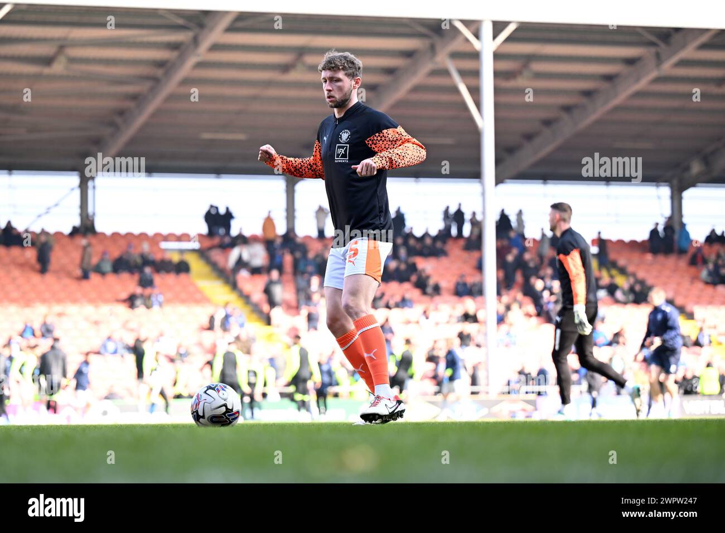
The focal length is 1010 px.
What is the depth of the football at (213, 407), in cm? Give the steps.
Edges: (190, 406), (241, 406)
True span ≈ 30.6 cm
Span in pixels = 241 − 190 = 51 px
Depth = focal length × true span / span in pixels = 1010 × 30.6 / 51 = 606.0 cm
